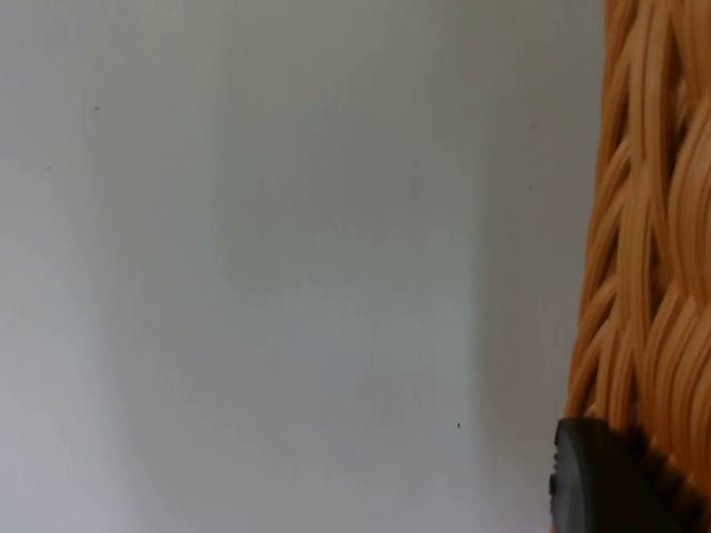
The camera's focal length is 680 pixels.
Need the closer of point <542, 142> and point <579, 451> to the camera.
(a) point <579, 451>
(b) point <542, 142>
(a) point <579, 451>
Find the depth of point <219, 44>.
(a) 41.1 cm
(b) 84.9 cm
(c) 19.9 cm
(c) 19.9 cm
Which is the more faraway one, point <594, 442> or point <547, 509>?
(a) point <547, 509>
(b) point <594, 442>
(a) point <547, 509>
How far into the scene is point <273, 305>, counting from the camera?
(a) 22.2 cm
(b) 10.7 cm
(a) 22.2 cm
